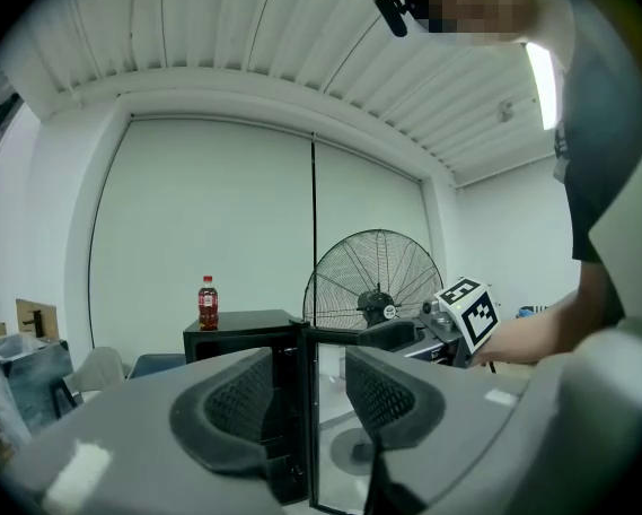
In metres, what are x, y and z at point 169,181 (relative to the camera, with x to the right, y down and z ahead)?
(-1.057, -0.554, 0.900)

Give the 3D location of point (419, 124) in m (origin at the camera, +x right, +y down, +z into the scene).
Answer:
(1.179, -1.583, 1.600)

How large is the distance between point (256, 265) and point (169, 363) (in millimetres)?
777

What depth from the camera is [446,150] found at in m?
1.93

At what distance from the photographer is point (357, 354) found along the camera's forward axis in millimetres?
96

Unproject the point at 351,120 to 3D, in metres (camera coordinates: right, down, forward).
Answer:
(0.318, -1.383, 1.455)

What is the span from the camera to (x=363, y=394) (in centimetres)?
8.0

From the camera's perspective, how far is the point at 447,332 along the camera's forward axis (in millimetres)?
186

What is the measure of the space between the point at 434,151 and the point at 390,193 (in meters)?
1.12

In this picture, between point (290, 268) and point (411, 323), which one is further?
point (290, 268)

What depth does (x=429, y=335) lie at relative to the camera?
0.20m

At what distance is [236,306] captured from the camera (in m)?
1.03

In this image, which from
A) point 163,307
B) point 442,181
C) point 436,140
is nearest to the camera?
point 163,307

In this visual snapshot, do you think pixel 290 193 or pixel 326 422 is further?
pixel 290 193

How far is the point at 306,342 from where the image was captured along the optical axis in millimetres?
460

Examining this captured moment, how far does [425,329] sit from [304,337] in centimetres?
34.2

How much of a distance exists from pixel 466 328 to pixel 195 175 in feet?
4.99

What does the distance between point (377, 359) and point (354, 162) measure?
77.78 inches

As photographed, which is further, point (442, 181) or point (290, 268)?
point (442, 181)

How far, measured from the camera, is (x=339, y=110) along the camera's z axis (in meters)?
1.37

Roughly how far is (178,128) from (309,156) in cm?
116.7

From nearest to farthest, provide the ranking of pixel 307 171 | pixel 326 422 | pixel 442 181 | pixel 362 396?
1. pixel 362 396
2. pixel 326 422
3. pixel 307 171
4. pixel 442 181

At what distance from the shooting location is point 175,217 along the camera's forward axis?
2.979 feet
